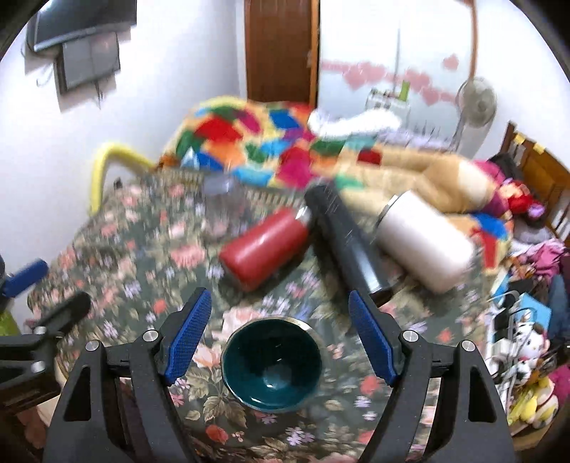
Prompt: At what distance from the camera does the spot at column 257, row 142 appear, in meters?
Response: Its depth is about 0.753 m.

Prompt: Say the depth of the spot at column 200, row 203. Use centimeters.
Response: The depth is 39.4 cm.

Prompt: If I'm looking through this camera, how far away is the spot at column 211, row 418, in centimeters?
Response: Looks like 15.5 cm.

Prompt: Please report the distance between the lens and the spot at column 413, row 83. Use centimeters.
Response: Approximately 130.6 cm.

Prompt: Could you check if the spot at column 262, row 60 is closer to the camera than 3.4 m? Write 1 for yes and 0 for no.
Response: 1

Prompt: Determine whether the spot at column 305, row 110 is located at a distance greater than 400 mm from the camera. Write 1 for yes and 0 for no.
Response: 1

